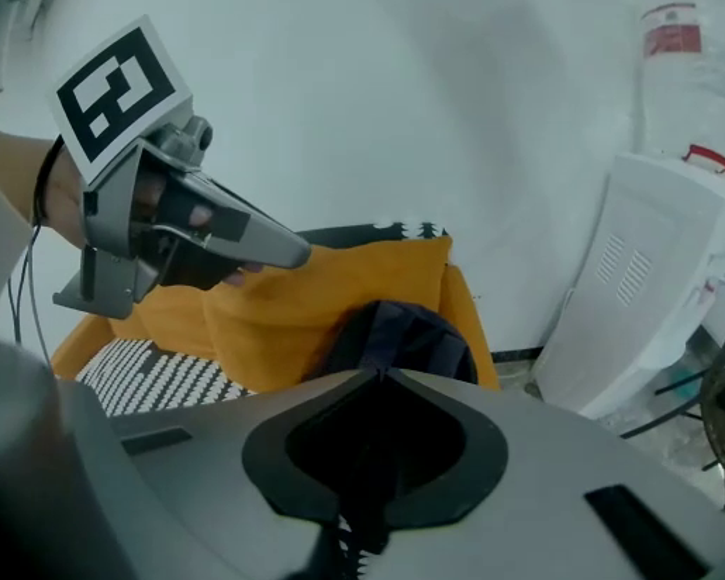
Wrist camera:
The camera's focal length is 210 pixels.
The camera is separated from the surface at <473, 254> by 50.7 centimeters.
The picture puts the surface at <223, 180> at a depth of 48.6 centimeters.
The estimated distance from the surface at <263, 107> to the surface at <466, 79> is 43.9 centimeters.
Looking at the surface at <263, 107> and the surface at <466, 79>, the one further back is the surface at <263, 107>.
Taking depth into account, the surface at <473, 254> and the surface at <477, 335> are 25.1 centimeters apart.
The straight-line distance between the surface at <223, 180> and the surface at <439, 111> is 56.7 centimeters.
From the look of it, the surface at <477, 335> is 35.3 centimeters from the camera.
